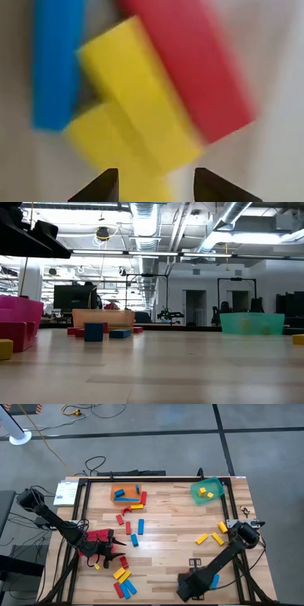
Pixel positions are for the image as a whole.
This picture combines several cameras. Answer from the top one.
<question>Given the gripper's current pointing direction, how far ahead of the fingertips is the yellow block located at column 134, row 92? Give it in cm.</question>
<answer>1.7</answer>
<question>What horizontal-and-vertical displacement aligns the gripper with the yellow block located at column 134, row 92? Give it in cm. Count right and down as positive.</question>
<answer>-0.8, -3.3</answer>
